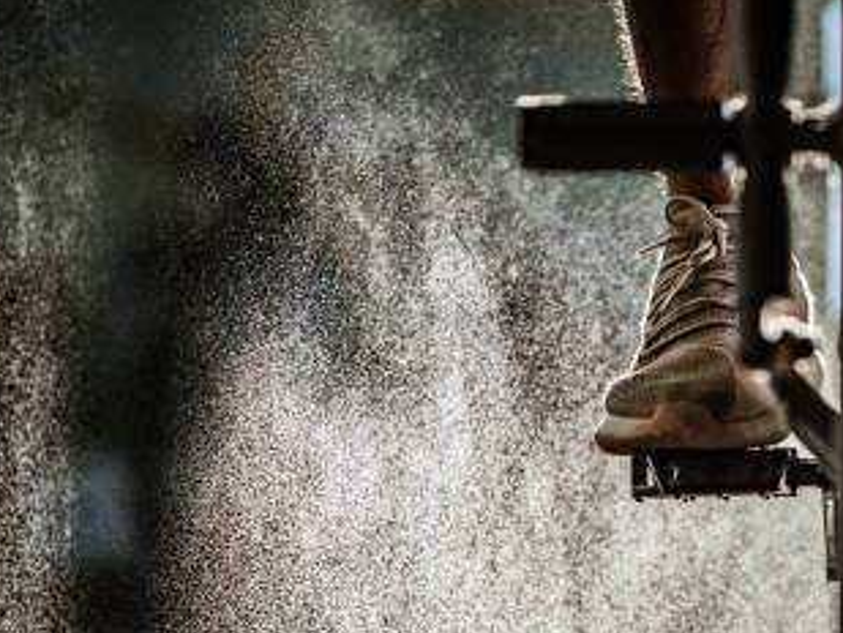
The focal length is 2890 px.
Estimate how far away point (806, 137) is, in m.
1.41
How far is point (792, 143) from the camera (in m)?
1.41
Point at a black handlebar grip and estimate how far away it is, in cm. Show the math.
Location: (623, 135)
Opposite edges: (519, 135), (732, 137)
Size in pixels = sqrt((732 - 519)**2 + (137 - 135)**2) = 213 px
Physical size ~ 10.4 cm
Distance = focal length * physical size / size in pixels = 2890 * 10.4 / 213 = 141.1 cm
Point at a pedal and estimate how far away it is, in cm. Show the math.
Location: (724, 473)
Opposite edges: (634, 476), (825, 473)
Size in pixels = sqrt((825 - 634)**2 + (476 - 473)**2) = 191 px
Physical size ~ 11.4 cm
Distance = focal length * physical size / size in pixels = 2890 * 11.4 / 191 = 172.5 cm
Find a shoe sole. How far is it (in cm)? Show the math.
Location: (688, 429)
Opposite edges: (598, 432), (787, 429)
Size in pixels = sqrt((787 - 598)**2 + (432 - 429)**2) = 189 px
Physical size ~ 11.1 cm
Distance = focal length * physical size / size in pixels = 2890 * 11.1 / 189 = 169.7 cm
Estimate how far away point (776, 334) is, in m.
1.41
